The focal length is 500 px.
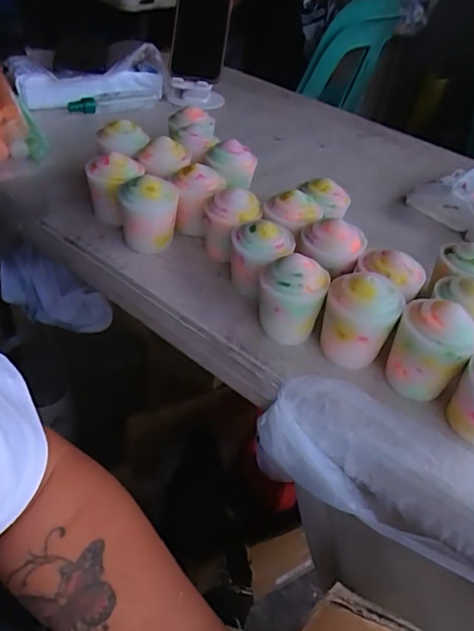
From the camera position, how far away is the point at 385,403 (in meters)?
0.39

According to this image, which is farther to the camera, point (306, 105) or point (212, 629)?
point (306, 105)

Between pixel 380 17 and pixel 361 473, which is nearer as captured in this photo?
pixel 361 473

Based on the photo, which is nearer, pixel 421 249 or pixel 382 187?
pixel 421 249

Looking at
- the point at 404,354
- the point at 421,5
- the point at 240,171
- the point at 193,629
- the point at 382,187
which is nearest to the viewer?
the point at 193,629

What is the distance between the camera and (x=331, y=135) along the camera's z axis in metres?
0.79

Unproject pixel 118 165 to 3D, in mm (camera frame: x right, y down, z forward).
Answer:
(-121, -155, 509)

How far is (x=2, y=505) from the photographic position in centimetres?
28.0

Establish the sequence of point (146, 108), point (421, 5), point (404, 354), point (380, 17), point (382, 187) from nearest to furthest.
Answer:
point (404, 354) < point (382, 187) < point (146, 108) < point (380, 17) < point (421, 5)

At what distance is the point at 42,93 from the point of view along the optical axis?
0.72 m

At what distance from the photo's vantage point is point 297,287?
38.8cm

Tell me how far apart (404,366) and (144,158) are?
342 millimetres

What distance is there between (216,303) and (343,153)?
0.40m

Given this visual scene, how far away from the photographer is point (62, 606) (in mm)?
298

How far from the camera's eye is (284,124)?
2.629 feet

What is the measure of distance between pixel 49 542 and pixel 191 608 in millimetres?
98

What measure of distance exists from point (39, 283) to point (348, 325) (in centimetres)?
66.1

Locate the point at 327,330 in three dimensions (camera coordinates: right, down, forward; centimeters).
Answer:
(7.3, 1.2, 39.7)

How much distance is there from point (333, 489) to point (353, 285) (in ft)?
0.51

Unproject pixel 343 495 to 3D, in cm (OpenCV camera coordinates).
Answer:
(8.0, 13.6, 37.5)

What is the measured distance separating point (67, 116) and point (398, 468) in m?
0.67

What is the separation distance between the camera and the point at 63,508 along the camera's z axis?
1.022 ft

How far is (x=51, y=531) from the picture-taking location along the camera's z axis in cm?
30.4
